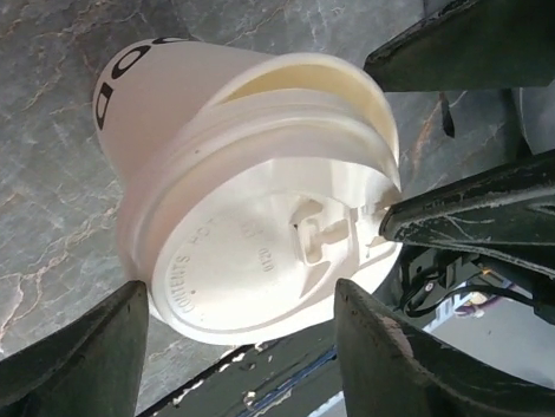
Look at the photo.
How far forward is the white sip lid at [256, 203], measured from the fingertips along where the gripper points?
About 8 mm, forward only.

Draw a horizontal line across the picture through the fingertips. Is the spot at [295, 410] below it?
Yes.

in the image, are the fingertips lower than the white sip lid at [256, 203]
Yes.

